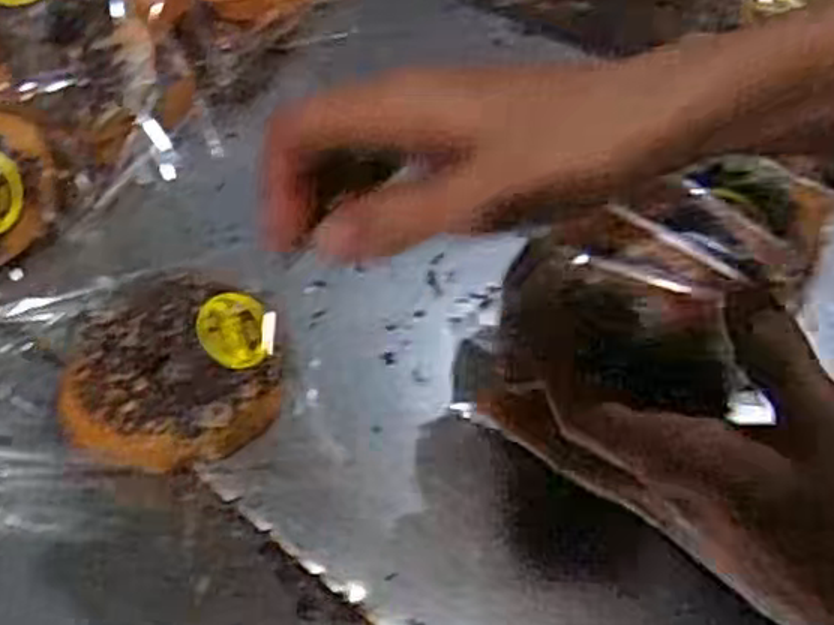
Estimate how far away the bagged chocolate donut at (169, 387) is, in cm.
46.4
